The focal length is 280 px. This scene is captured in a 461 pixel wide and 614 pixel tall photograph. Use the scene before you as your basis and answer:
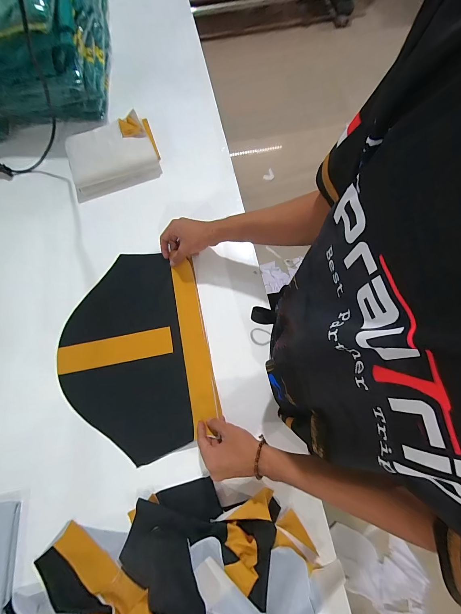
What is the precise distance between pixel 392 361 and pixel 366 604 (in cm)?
146.4

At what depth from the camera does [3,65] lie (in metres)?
0.611

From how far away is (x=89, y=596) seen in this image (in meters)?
0.428

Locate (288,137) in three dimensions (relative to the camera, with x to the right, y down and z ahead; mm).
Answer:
(361, -1048, 1707)

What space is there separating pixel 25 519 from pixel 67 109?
2.970 feet

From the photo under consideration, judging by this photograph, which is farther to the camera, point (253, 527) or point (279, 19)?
point (279, 19)

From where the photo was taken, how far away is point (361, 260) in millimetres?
230

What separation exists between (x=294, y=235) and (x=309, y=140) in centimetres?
155.5

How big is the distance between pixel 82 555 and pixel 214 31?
293.5cm

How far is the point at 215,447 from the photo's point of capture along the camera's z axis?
1.435ft

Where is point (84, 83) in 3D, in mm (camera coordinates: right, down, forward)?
(-360, -552, 680)

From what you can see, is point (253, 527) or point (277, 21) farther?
point (277, 21)

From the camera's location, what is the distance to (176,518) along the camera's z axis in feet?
1.514

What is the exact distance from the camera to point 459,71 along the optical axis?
0.163 m

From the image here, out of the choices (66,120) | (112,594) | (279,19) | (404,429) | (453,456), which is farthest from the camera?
(279,19)

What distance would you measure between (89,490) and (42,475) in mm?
98

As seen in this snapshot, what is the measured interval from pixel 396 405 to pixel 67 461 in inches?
22.69

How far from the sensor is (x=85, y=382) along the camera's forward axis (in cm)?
54.0

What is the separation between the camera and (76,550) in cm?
45.7

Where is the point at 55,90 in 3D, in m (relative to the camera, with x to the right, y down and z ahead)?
(-0.418, -0.517, 0.657)

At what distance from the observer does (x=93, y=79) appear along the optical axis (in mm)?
704

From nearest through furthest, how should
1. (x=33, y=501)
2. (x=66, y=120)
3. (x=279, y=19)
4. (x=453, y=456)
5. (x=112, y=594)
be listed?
(x=453, y=456)
(x=112, y=594)
(x=33, y=501)
(x=66, y=120)
(x=279, y=19)
